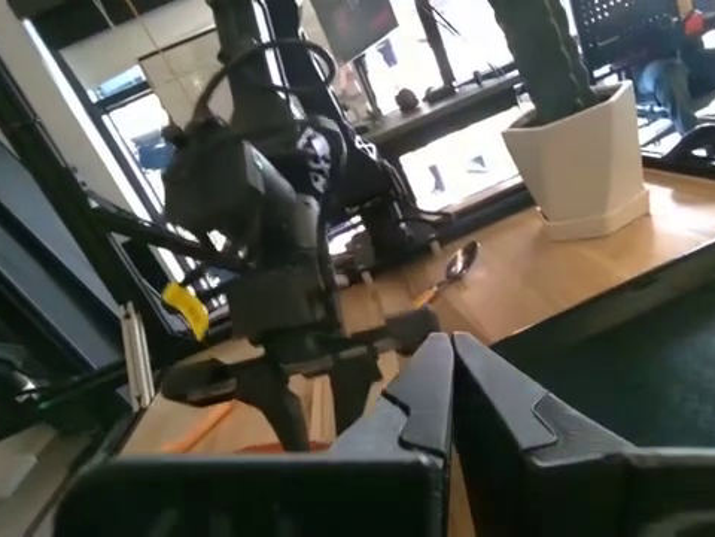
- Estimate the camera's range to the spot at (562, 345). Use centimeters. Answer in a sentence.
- The range from the camera to the spot at (562, 345) is 36.8 centimeters.
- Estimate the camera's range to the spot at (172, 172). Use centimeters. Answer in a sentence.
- The range from the camera to the spot at (172, 172) is 31.1 centimeters.
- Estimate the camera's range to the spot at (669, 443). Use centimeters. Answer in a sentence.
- The range from the camera to the spot at (669, 443) is 25.5 centimeters.
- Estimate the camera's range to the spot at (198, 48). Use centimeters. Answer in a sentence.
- The range from the camera to the spot at (198, 48) is 302.6 centimeters.
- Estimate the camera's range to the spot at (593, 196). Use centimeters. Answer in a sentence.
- The range from the camera to the spot at (593, 196) is 50.0 centimeters.
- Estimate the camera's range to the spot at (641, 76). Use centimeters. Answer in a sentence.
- The range from the camera to the spot at (641, 76) is 274.1 centimeters.
